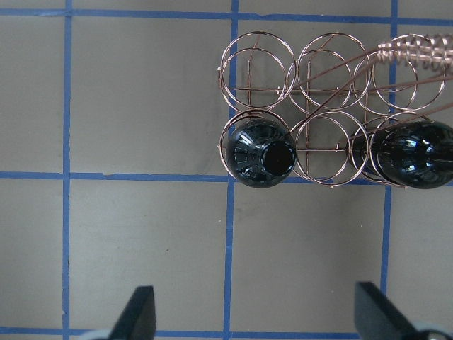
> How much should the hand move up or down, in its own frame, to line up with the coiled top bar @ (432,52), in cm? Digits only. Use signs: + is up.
+11.7
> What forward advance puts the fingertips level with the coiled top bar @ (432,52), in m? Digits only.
0.013
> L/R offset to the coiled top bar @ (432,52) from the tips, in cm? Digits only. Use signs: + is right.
+9.0
